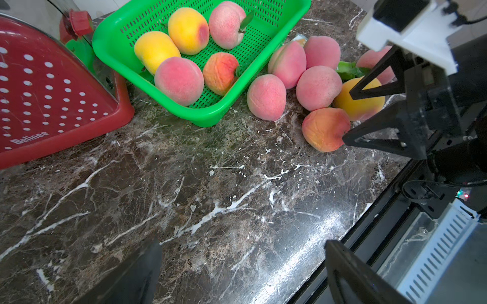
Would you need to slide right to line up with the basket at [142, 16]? no
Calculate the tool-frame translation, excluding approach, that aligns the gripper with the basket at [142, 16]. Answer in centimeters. 19 left; 16 up
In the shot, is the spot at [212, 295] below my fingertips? yes
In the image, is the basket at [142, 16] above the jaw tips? yes
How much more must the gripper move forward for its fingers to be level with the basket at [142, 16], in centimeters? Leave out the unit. 34
